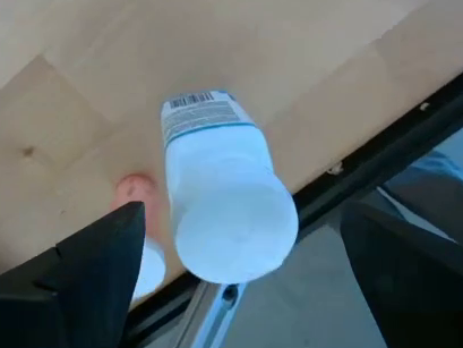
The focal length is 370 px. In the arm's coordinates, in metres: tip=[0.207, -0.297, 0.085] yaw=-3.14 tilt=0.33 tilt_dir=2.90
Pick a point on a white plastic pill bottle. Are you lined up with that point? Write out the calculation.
White plastic pill bottle: pixel (223, 193)
Going straight down, the gripper lands at: (236, 219)
Error right in the picture ≈ -0.002 m
Error up in the picture ≈ 0.006 m
Picture right, in the arm's axes = (cos(yaw), sin(yaw)) = (cos(-3.14), sin(-3.14)) = (-1.000, -0.002)
Picture up, in the arm's axes = (-sin(yaw), cos(yaw)) = (0.002, -1.000)
Move = error right · picture right + error up · picture up = -0.002 · (-1.000, -0.002) + 0.006 · (0.002, -1.000) = (0.002, -0.006) m
New position = tip + move = (0.207, -0.297) + (0.002, -0.006) = (0.209, -0.303) m
Distance to move = √(0.002² + (-0.006)²) = 0.006 m
Lined up (within 0.02 m)? 0.006 < 0.02, so yes
